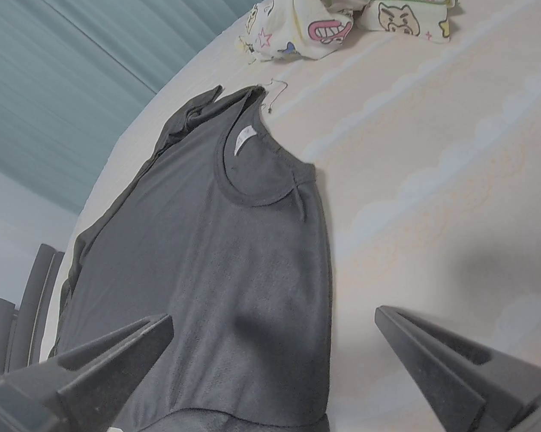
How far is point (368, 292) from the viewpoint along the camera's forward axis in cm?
9.3

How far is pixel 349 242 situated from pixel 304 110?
134mm

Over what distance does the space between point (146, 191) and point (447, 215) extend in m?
0.37

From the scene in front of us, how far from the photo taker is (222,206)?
7.27 inches

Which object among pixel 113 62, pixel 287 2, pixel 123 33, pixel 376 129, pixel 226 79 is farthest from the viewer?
pixel 113 62

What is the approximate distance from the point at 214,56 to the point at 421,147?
2.436ft

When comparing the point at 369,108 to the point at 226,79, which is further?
the point at 226,79

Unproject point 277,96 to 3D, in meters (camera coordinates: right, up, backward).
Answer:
(0.008, 0.133, -0.228)

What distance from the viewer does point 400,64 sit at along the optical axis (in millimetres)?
145

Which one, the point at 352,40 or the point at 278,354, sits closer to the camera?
the point at 278,354

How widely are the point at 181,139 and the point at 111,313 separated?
267 mm

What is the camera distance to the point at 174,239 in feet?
0.67

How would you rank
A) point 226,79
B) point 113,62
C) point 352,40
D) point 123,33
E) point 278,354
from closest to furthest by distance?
point 278,354 < point 352,40 < point 226,79 < point 123,33 < point 113,62

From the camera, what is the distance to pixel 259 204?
15.9 centimetres

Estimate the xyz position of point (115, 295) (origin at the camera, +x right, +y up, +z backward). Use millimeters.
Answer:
(-189, -100, -231)

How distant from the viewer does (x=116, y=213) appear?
0.38m

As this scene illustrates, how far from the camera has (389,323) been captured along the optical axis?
0.07 meters

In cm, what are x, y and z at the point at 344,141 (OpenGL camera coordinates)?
(5.1, 5.1, -14.4)

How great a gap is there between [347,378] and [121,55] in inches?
72.50

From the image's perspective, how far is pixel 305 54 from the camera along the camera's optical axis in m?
0.22

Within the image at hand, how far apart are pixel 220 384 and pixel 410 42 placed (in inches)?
11.93

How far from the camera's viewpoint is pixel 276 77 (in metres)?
0.26

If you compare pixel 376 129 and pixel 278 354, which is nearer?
pixel 278 354
